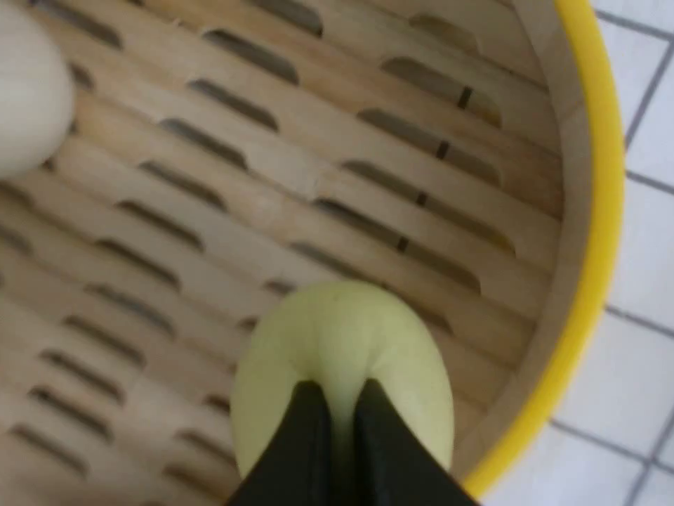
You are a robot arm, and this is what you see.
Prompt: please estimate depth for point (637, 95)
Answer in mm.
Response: Roughly 230 millimeters.

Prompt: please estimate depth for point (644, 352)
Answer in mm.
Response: Roughly 233 millimeters.

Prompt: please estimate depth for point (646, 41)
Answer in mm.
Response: Roughly 228 millimeters.

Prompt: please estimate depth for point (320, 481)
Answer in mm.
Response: Roughly 84 millimeters.

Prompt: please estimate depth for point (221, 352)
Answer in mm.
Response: Roughly 232 millimeters.

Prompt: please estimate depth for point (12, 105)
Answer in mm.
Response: Roughly 205 millimeters.

